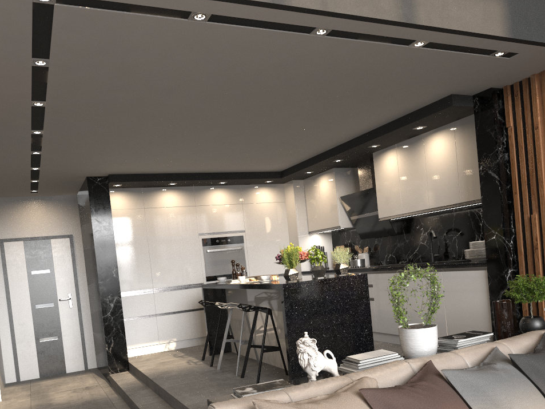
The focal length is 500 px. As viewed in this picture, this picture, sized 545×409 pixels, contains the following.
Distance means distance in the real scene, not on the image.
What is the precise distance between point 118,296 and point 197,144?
235 cm

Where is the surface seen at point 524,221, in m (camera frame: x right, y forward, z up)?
(2.16, 4.35, -0.15)

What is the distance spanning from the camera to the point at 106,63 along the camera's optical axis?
3189 mm

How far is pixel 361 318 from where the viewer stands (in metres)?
4.56

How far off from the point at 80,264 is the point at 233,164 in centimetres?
292

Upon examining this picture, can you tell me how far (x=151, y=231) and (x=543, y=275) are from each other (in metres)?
4.86

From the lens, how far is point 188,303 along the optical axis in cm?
705

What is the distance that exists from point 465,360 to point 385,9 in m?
1.98

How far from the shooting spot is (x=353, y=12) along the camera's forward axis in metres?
2.93

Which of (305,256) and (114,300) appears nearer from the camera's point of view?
(305,256)

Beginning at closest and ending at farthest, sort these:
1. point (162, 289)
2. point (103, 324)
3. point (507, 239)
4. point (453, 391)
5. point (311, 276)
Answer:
1. point (453, 391)
2. point (507, 239)
3. point (311, 276)
4. point (103, 324)
5. point (162, 289)

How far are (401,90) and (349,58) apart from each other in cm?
98

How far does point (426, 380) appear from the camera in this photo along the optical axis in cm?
208

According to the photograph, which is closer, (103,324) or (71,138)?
(71,138)

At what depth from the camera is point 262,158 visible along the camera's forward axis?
21.1ft

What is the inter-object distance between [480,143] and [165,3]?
10.3ft

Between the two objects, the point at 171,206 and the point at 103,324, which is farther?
the point at 171,206

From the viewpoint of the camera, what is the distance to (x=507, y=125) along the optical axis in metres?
4.48

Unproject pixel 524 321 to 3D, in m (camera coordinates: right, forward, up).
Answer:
(1.63, 3.17, -0.75)

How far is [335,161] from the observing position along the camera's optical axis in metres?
6.59

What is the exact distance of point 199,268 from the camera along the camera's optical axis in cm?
720

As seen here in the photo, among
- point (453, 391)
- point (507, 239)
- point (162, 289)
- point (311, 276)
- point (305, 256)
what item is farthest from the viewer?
point (162, 289)

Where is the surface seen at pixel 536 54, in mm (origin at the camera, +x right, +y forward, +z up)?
(1897, 3827, 1066)
